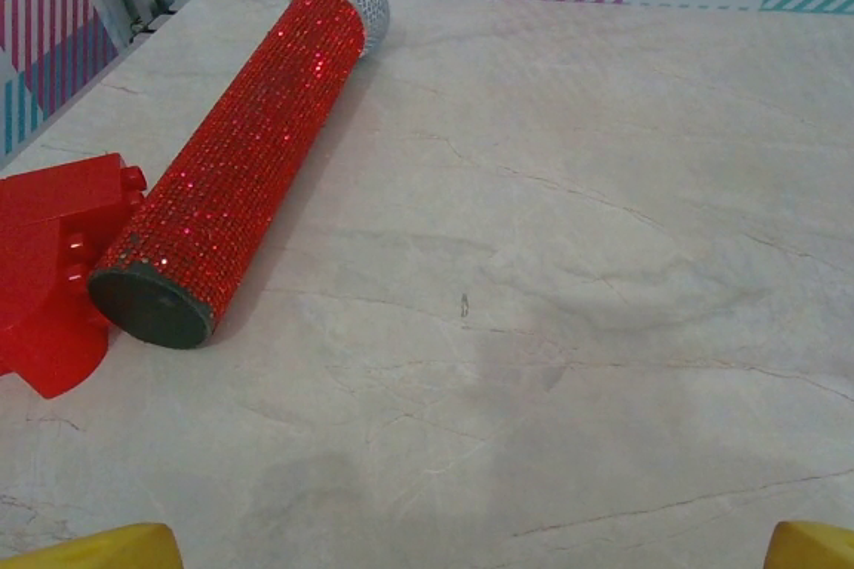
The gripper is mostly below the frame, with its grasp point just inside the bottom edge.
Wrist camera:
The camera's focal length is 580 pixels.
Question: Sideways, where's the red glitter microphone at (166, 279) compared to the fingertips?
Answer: 8.8 cm left

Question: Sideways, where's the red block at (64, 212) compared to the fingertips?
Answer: 13.1 cm left

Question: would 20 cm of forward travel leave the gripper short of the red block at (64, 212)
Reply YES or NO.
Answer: NO

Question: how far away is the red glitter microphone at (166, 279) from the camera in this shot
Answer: 16.9 cm

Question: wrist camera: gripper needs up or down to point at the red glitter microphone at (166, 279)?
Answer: Up

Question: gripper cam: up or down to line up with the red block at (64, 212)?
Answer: Up

